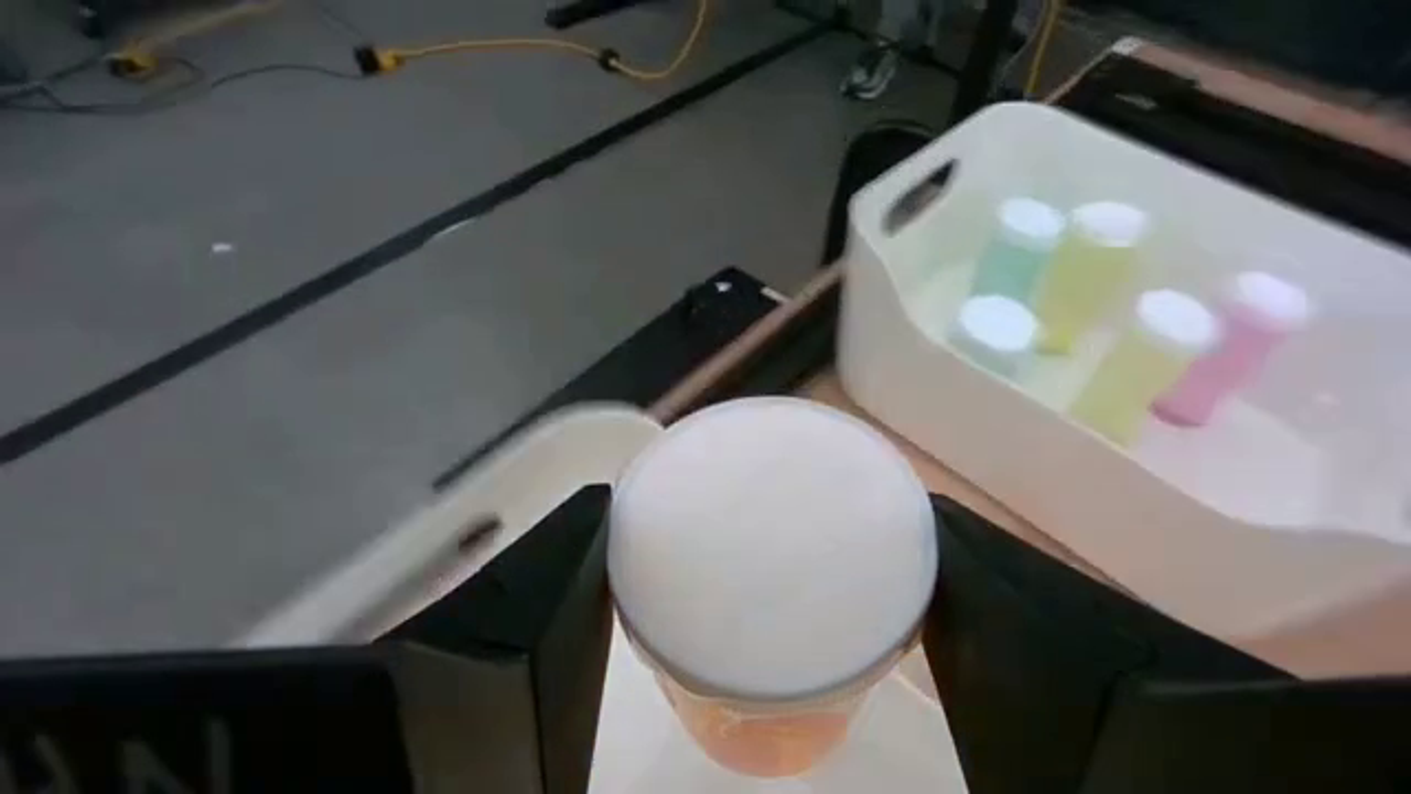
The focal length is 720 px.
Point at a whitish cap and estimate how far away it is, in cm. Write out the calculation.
Pixel: (997, 320)
Endpoints: (963, 310), (1035, 337)
Size in pixels = √((1035 - 963)² + (337 - 310)²) = 77 px
True size ≈ 2.5 cm
Depth = focal length × true size / size in pixels = 720 × 2.5 / 77 = 23.4 cm
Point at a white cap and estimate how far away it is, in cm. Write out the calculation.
Pixel: (772, 537)
Endpoints: (609, 548), (935, 548)
Size in pixels = 935 - 609 = 326 px
True size ≈ 4.1 cm
Depth = focal length × true size / size in pixels = 720 × 4.1 / 326 = 9.1 cm
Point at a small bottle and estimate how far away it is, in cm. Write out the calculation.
Pixel: (1173, 331)
Endpoints: (1114, 346), (1174, 383)
Size in pixels = √((1174 - 1114)² + (383 - 346)²) = 70 px
True size ≈ 2.5 cm
Depth = focal length × true size / size in pixels = 720 × 2.5 / 70 = 25.7 cm
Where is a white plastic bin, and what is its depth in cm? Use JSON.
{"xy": [1207, 548], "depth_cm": 21.9}
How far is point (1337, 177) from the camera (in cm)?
41.5
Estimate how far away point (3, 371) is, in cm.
132.6
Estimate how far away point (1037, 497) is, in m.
0.255
